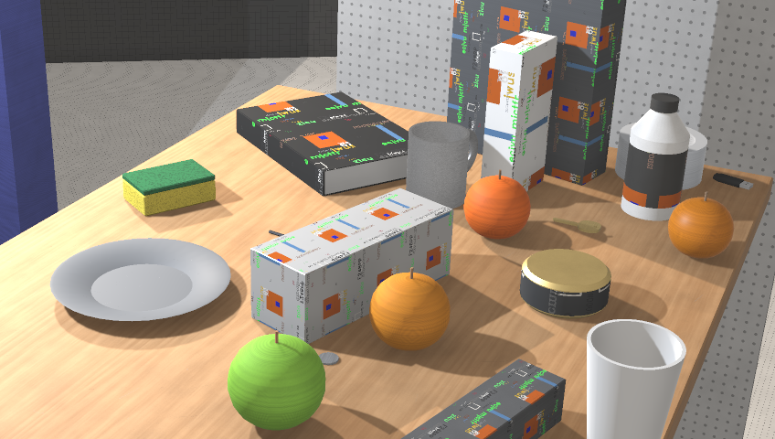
* **depth at the surface at (66,191):** 2.9 m
* **measured distance the sponge located at (169,187) to the plug located at (732,181):** 0.7 m
* **camera depth of the surface at (521,7):** 1.4 m
